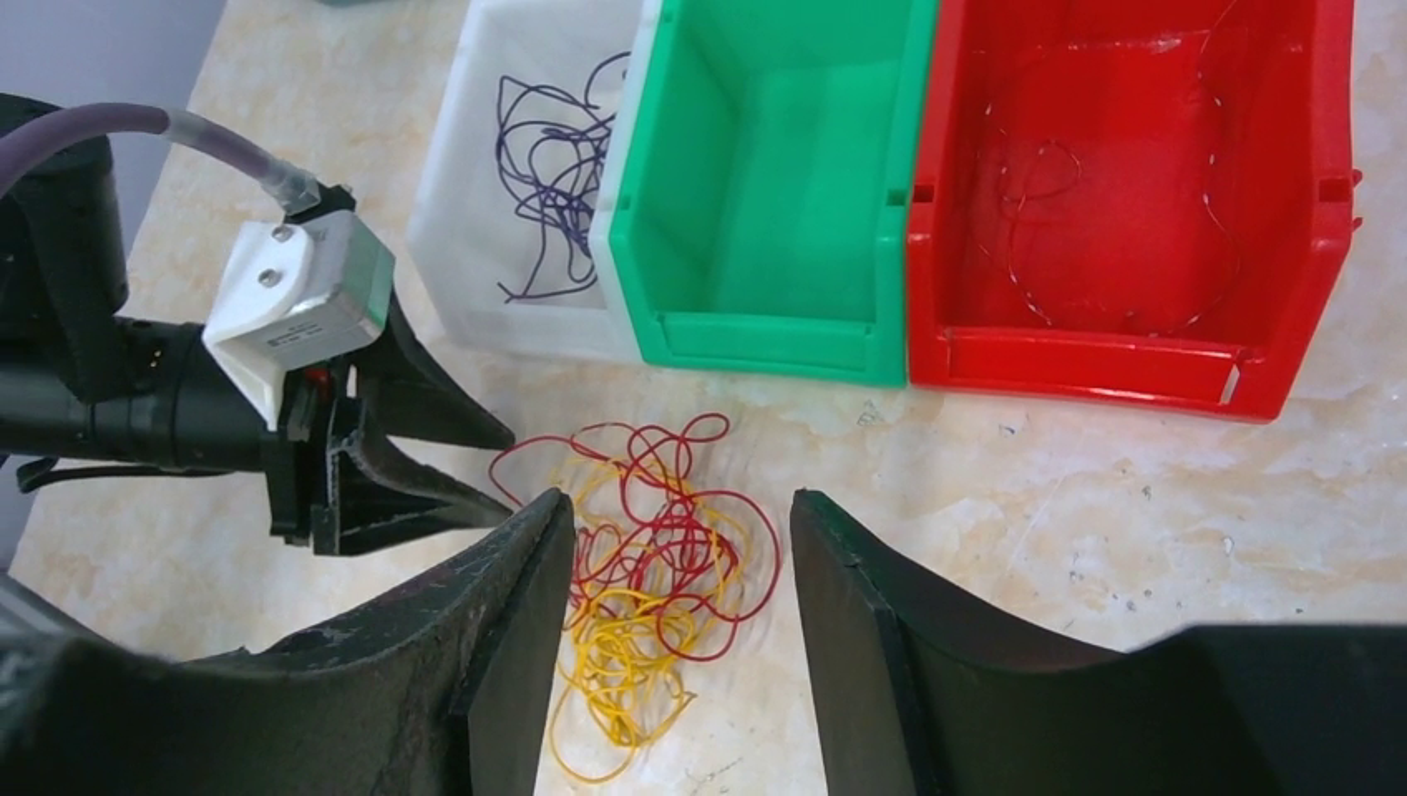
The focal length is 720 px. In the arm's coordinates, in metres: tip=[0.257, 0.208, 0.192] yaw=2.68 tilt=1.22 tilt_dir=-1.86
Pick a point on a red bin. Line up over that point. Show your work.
Red bin: pixel (1077, 359)
Going straight down, the gripper lands at: (866, 568)
Error right in the image ≈ 0.089 m
Error up in the image ≈ 0.066 m
Image right, in the arm's axes = (cos(yaw), sin(yaw)) = (cos(2.68), sin(2.68)) = (-0.895, 0.445)
Image up, in the arm's axes = (-sin(yaw), cos(yaw)) = (-0.445, -0.895)
Move = error right × image right + error up × image up = 0.089 × (-0.895, 0.445) + 0.066 × (-0.445, -0.895) = (-0.109, -0.019) m
New position = tip + move = (0.257, 0.208) + (-0.109, -0.019) = (0.148, 0.189) m
Length of the move = √((-0.109)² + (-0.019)²) = 0.111 m
Already lined up (within 0.02 m)? 0.111 ≥ 0.02, so no
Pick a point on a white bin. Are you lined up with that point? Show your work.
White bin: pixel (481, 249)
Going straight down, the gripper lands at: (866, 568)
Error right in the image ≈ -0.185 m
Error up in the image ≈ 0.169 m
Image right, in the arm's axes = (cos(yaw), sin(yaw)) = (cos(2.68), sin(2.68)) = (-0.895, 0.445)
Image up, in the arm's axes = (-sin(yaw), cos(yaw)) = (-0.445, -0.895)
Move = error right × image right + error up × image up = -0.185 × (-0.895, 0.445) + 0.169 × (-0.445, -0.895) = (0.090, -0.234) m
New position = tip + move = (0.257, 0.208) + (0.090, -0.234) = (0.347, -0.026) m
Length of the move = √(0.090² + (-0.234)²) = 0.251 m
Lined up (within 0.02 m)? 0.251 ≥ 0.02, so no
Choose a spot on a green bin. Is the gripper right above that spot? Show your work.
Green bin: pixel (754, 342)
Going straight down, the gripper lands at: (866, 568)
Error right in the image ≈ -0.032 m
Error up in the image ≈ 0.092 m
Image right, in the arm's axes = (cos(yaw), sin(yaw)) = (cos(2.68), sin(2.68)) = (-0.895, 0.445)
Image up, in the arm's axes = (-sin(yaw), cos(yaw)) = (-0.445, -0.895)
Move = error right × image right + error up × image up = -0.032 × (-0.895, 0.445) + 0.092 × (-0.445, -0.895) = (-0.012, -0.097) m
New position = tip + move = (0.257, 0.208) + (-0.012, -0.097) = (0.245, 0.111) m
Length of the move = √((-0.012)² + (-0.097)²) = 0.098 m
Lined up (within 0.02 m)? 0.098 ≥ 0.02, so no
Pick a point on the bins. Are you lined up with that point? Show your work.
Bins: pixel (764, 216)
Going straight down, the gripper lands at: (866, 568)
Error right in the image ≈ -0.037 m
Error up in the image ≈ 0.174 m
Image right, in the arm's axes = (cos(yaw), sin(yaw)) = (cos(2.68), sin(2.68)) = (-0.895, 0.445)
Image up, in the arm's axes = (-sin(yaw), cos(yaw)) = (-0.445, -0.895)
Move = error right × image right + error up × image up = -0.037 × (-0.895, 0.445) + 0.174 × (-0.445, -0.895) = (-0.044, -0.172) m
New position = tip + move = (0.257, 0.208) + (-0.044, -0.172) = (0.213, 0.036) m
Length of the move = √((-0.044)² + (-0.172)²) = 0.178 m
Lined up (within 0.02 m)? 0.178 ≥ 0.02, so no
